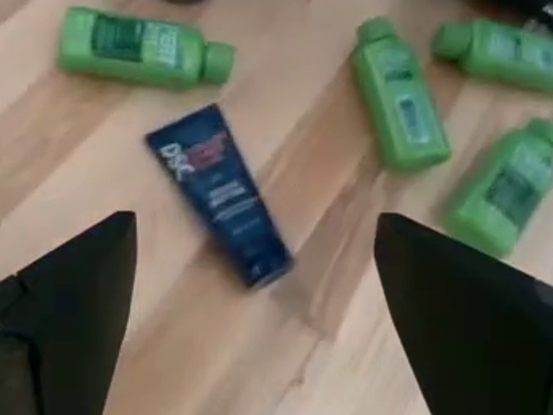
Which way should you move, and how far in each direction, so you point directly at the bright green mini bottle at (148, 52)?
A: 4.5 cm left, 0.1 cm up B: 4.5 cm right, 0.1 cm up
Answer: A: 4.5 cm left, 0.1 cm up
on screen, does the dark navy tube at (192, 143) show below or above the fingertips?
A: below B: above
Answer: B: above
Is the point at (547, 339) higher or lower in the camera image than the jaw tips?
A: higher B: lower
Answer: B: lower
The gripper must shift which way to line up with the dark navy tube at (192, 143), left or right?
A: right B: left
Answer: B: left
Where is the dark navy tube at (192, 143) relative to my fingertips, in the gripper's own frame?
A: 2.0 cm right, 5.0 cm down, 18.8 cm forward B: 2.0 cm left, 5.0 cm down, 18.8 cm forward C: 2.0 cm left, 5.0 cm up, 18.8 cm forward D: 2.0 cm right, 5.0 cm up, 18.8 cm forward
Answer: B: 2.0 cm left, 5.0 cm down, 18.8 cm forward
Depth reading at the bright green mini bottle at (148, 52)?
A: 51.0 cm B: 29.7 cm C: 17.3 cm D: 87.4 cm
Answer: B: 29.7 cm
